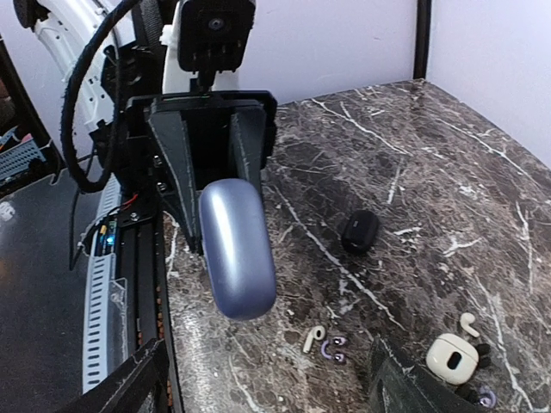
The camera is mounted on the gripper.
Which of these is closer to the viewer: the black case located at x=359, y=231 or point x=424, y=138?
black case located at x=359, y=231

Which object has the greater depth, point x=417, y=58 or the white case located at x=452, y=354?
point x=417, y=58

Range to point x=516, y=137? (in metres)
0.476

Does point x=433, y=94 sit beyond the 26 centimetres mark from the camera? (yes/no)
Yes

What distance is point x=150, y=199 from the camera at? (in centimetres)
45.5

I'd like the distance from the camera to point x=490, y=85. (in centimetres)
50.5

